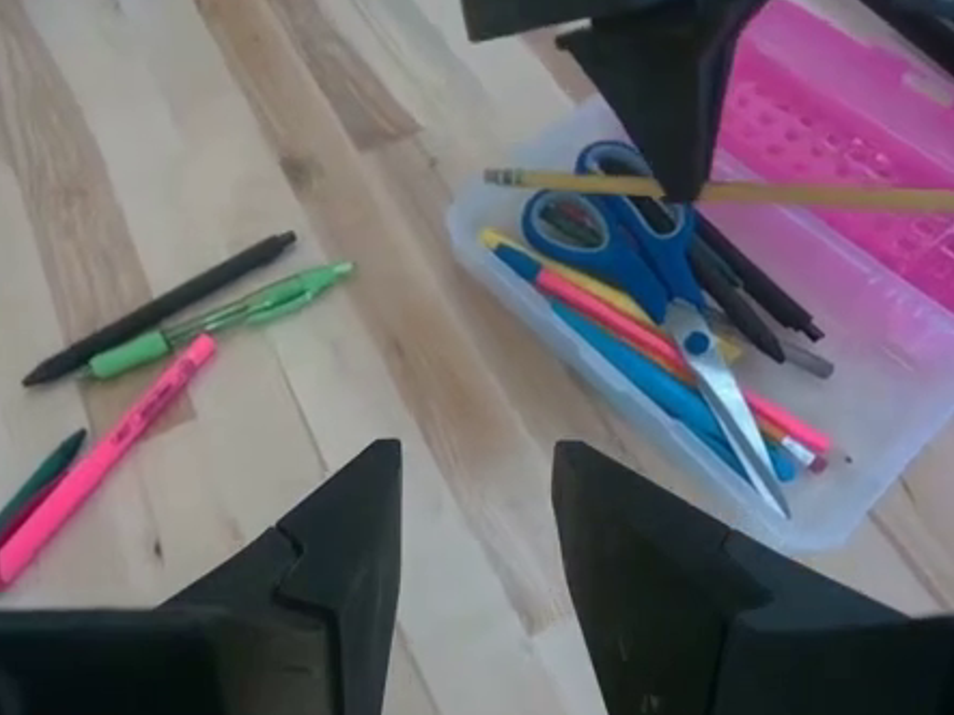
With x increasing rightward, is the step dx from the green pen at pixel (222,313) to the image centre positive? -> yes
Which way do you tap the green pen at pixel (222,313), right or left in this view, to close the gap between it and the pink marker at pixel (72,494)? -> left
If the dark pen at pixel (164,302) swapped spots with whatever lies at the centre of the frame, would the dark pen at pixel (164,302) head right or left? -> right
